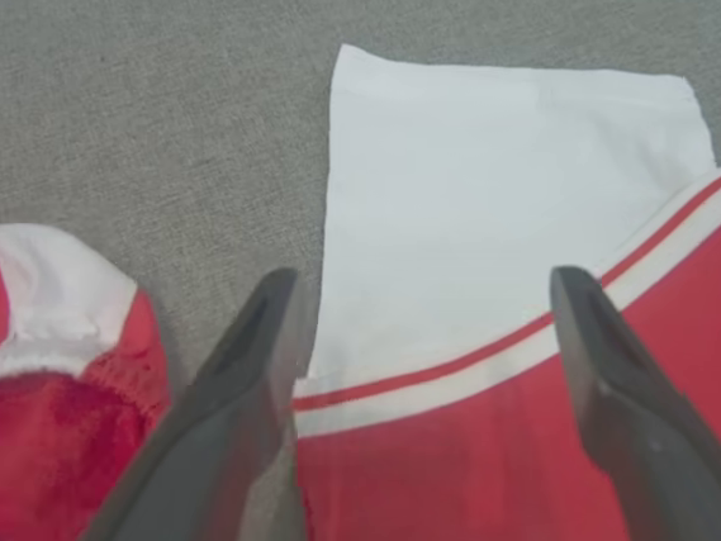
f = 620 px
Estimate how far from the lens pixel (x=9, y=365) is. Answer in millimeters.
Its depth is about 152 millimeters.

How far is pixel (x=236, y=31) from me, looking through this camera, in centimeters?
Roughly 24.2 centimeters.

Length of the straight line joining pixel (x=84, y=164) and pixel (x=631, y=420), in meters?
Best guess: 0.200 meters.

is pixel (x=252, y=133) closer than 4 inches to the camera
No

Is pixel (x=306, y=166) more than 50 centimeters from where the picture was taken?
No

